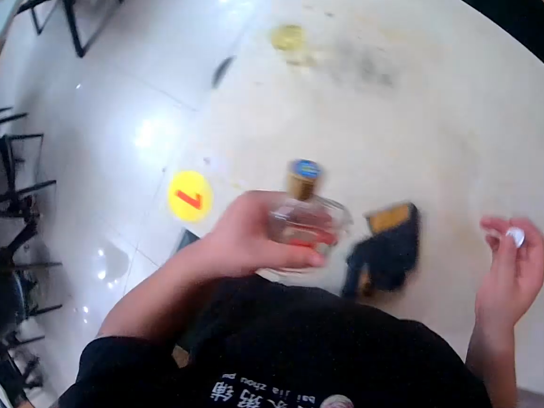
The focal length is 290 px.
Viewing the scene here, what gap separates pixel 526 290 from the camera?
0.189 m

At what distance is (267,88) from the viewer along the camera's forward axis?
1186 millimetres

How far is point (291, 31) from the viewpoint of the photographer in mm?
420

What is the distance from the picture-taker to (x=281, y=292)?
0.415m

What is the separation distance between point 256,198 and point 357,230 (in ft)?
0.932

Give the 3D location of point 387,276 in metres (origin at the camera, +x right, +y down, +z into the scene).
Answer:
(0.194, 0.126, 0.458)

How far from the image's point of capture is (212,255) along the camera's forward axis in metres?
0.256

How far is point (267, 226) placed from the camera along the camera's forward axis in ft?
0.812

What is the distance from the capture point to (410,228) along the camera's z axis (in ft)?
1.517

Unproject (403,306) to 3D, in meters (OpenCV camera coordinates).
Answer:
(0.228, 0.187, 0.457)

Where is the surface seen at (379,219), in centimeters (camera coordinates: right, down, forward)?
(18.6, 2.7, 47.9)

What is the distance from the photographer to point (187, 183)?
0.556 m

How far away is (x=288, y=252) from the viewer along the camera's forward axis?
0.787ft
